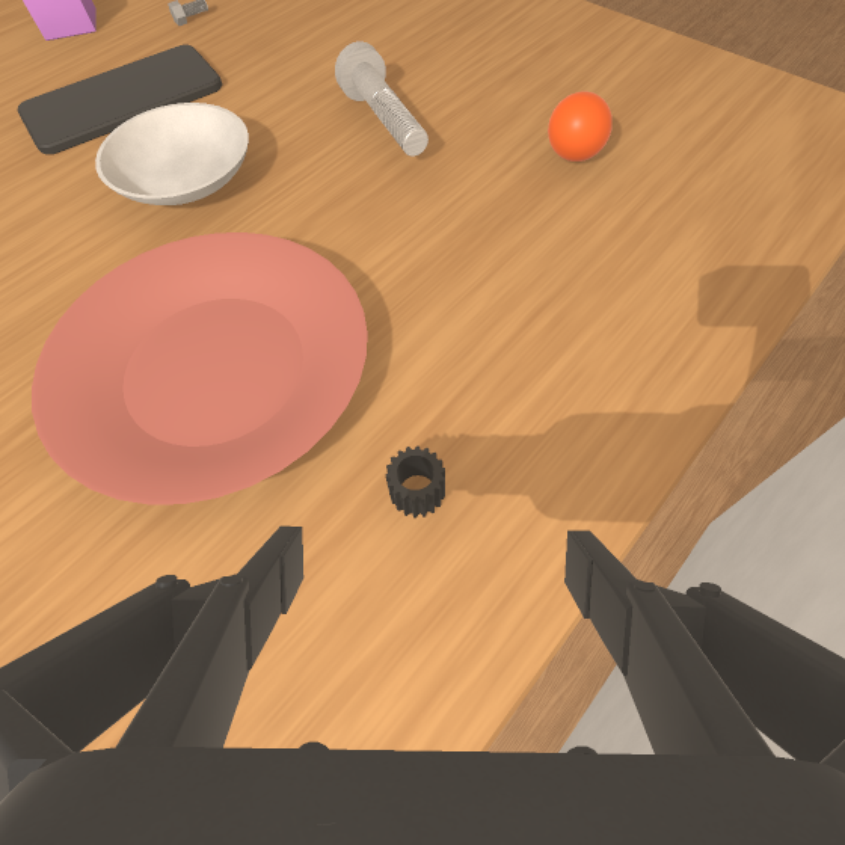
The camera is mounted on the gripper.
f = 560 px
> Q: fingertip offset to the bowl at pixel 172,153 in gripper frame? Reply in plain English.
Move 7.5 in left, 7.9 in up and 10.8 in forward.
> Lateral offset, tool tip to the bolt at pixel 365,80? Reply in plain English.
Roughly 1.9 in left.
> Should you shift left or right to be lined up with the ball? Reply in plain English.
Pretty sure it's right.
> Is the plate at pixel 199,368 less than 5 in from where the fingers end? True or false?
false
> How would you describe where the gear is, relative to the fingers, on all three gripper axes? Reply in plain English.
Roughly 0.4 in left, 0.1 in up and 4.0 in forward.
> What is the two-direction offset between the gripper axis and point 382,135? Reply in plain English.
Move 1.4 in left and 8.5 in up.
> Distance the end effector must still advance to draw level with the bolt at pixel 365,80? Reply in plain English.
Still 11.1 in.
